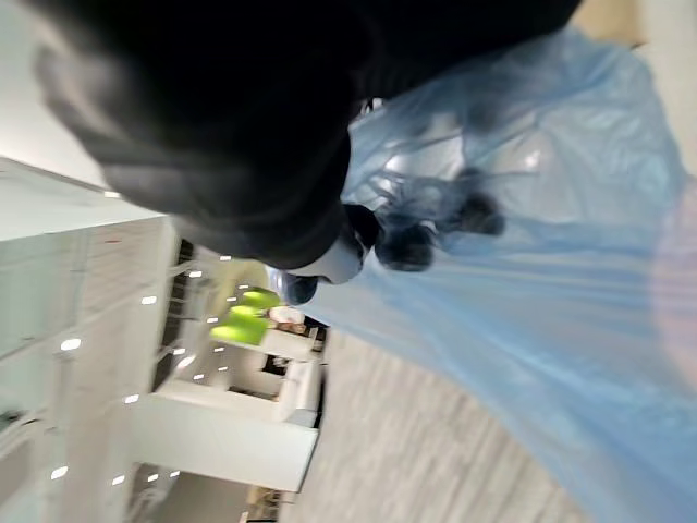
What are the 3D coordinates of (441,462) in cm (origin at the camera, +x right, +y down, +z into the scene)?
(41.2, 69.0, 127.8)

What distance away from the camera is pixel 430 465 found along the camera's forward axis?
53.01 inches

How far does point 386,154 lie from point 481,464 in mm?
1206

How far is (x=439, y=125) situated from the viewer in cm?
14.7

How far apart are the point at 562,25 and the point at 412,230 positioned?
10.2 cm

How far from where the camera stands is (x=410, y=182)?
0.546 ft

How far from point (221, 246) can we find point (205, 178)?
0.067ft

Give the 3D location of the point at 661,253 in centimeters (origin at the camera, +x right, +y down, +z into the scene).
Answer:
(18.6, -1.4, 18.9)

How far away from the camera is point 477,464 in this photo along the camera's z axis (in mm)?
1097

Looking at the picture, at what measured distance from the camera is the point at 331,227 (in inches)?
2.90

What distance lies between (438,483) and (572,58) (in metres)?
1.43

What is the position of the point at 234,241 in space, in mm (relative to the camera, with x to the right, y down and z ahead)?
(-19, -7, 66)

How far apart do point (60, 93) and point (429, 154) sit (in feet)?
0.48

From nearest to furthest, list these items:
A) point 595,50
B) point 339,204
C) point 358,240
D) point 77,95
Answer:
point 77,95 → point 339,204 → point 358,240 → point 595,50

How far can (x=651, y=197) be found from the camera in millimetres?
187

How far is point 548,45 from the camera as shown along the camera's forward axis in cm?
8.1

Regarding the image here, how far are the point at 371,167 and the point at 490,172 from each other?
0.197 ft

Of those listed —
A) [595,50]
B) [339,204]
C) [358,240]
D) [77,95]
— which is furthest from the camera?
[595,50]

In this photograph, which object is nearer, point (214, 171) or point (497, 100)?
point (214, 171)

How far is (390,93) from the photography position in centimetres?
6.2

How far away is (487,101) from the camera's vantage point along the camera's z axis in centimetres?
12.0

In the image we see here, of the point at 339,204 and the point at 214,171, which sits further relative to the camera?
the point at 339,204

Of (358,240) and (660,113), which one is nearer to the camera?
(358,240)
